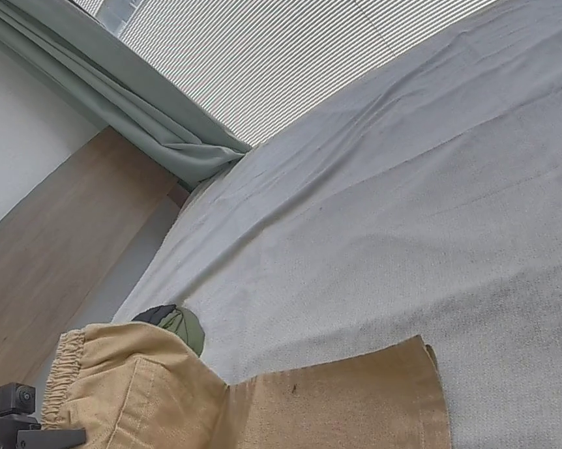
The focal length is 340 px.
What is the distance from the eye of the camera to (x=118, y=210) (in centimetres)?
119.2

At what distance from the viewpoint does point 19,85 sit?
1.13 meters

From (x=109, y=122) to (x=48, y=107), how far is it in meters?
0.29

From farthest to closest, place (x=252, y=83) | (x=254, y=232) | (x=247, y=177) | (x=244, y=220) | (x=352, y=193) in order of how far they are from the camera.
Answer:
(x=252, y=83) → (x=247, y=177) → (x=244, y=220) → (x=254, y=232) → (x=352, y=193)

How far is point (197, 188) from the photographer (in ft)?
4.66

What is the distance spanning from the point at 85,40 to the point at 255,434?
4.600 ft

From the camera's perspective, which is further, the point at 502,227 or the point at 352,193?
the point at 352,193

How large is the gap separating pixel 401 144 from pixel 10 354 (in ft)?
3.45

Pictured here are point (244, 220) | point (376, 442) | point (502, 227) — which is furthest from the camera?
point (244, 220)

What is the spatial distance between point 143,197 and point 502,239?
126.6 centimetres

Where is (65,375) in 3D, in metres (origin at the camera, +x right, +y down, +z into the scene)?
(-0.181, 0.123, 0.227)

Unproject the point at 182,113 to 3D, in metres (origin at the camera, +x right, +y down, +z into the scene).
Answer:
(-0.362, -0.439, 1.277)

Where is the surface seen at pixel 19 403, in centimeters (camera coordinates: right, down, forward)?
(-23.8, 15.8, 21.9)

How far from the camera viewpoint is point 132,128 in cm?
125.8

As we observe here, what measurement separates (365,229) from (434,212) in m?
0.09

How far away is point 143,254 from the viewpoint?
1.19 meters

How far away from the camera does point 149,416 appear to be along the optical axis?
22.8cm

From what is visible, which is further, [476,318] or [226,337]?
[226,337]

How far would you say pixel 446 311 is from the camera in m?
0.28

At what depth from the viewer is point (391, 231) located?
1.352 feet

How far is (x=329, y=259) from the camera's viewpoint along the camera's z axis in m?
0.45

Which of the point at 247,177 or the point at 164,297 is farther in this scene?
the point at 247,177

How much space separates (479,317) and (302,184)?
0.50 meters
